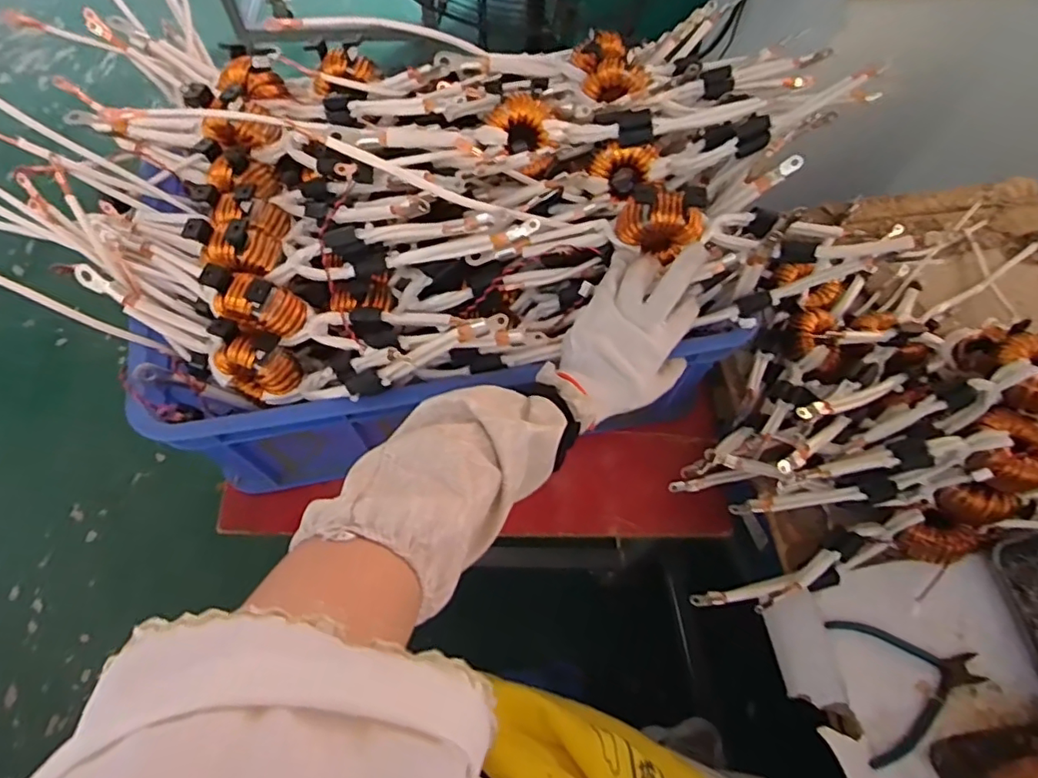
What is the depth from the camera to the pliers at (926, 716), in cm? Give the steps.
Edges: (835, 619), (882, 768)
True span across the line of sight ≈ 14.7 cm
Span in the image = √((882 - 835)² + (768 - 619)²) = 156 px
Focal length ≈ 580 px
Distance from the camera = focal length × true span / span in the image = 580 × 14.7 / 156 = 54.7 cm
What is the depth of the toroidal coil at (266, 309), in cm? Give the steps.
Edges: (216, 293), (302, 328)
True span across the line of sight ≈ 8.3 cm
Span in the image = √((302 - 216)² + (328 - 293)²) = 93 px
Distance from the camera = focal length × true span / span in the image = 580 × 8.3 / 93 = 51.8 cm
